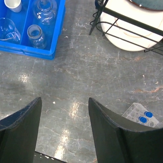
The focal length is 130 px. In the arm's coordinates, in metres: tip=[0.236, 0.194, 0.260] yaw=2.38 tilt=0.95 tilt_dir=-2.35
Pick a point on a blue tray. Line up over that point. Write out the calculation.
Blue tray: at (9, 45)
Spot straight below the gripper: (63, 96)
Offset right in the image ~ -0.128 m
Offset up in the image ~ 0.121 m
Image right, in the arm's axes = (cos(yaw), sin(yaw)) = (cos(2.38), sin(2.38)) = (-0.724, 0.690)
Image up, in the arm's axes = (-sin(yaw), cos(yaw)) = (-0.690, -0.724)
Move = offset right * image right + offset up * image up = -0.128 * (-0.724, 0.690) + 0.121 * (-0.690, -0.724) = (0.009, -0.176) m
New position = tip + move = (0.236, 0.194) + (0.009, -0.176) = (0.245, 0.018) m
Distance to move = sqrt(0.009**2 + (-0.176)**2) = 0.176 m
Already lined up (within 0.02 m)? 0.176 >= 0.02, so no
